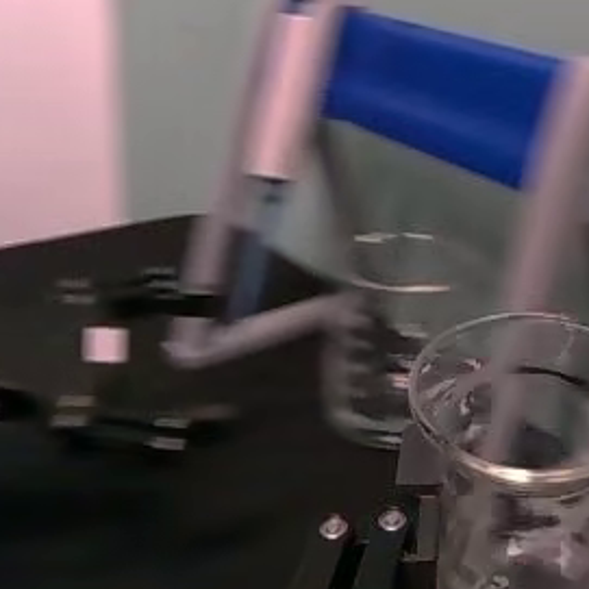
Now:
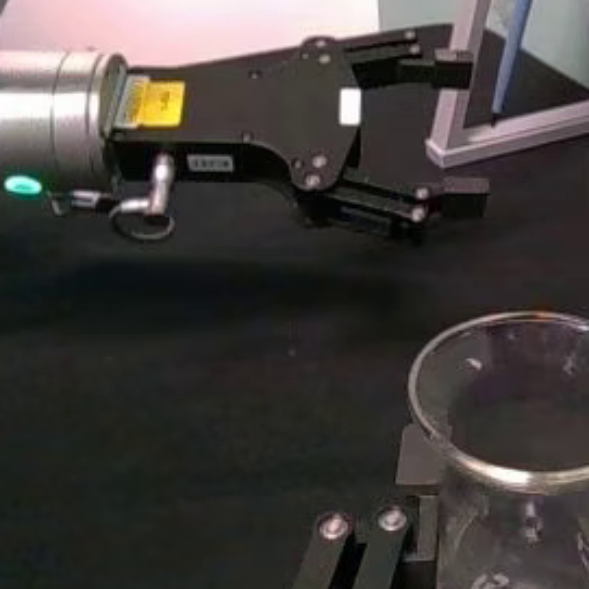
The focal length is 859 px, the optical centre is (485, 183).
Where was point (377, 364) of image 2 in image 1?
[128, 581]
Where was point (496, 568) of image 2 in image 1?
moved
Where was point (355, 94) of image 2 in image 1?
[110, 332]
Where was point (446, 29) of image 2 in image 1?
[191, 223]
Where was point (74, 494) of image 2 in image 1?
out of view
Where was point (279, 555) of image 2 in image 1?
out of view
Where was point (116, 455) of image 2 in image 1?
out of view
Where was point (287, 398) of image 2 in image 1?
out of view
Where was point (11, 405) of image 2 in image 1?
out of view
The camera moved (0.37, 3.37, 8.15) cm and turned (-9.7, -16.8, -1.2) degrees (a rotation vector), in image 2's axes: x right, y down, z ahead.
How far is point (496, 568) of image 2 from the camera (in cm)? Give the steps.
Same point in image 1: it moved, so can't triangulate
Estimated depth ≈ 14.3 cm
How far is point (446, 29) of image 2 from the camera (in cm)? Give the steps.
Same point in image 1: (191, 223)
Lens distortion: small
Without the rotation = (191, 223) rotated by (9.7, 16.8, 1.2) degrees = (454, 74)
Disparity in y = 74 - 29 = 45 px
Pixels from centre = 74 - 183 = -109 px
Depth = (focal length × move down - pixels from centre × move ahead) / disparity = (859 × 3.37 - (-109) × 8.15) / 45 = (2894.83 - (-888.35)) / 45 = 3783.18 / 45 = 84.1 cm
